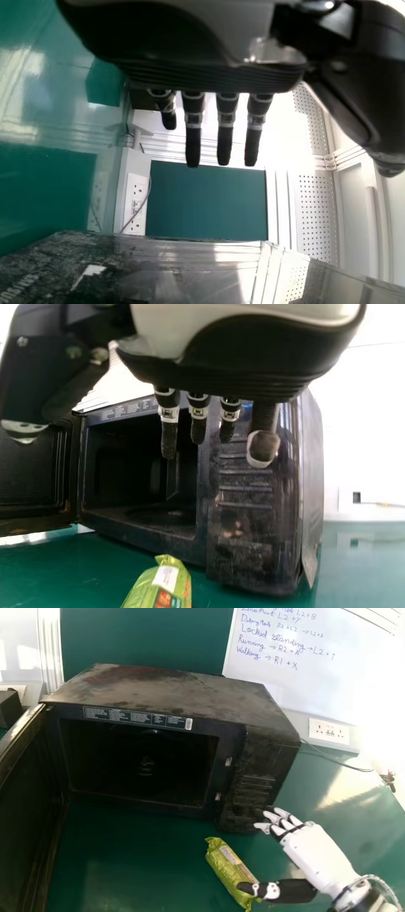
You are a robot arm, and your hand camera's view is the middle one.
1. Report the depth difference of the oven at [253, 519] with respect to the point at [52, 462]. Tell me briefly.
-0.163 meters, approximately.
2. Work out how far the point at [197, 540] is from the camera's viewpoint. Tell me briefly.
0.293 meters.
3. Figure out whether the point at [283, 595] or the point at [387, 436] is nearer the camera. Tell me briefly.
The point at [283, 595], it seems.
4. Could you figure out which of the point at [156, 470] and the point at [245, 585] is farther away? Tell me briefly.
The point at [156, 470], it's more distant.
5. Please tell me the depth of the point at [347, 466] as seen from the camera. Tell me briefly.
0.705 meters or so.
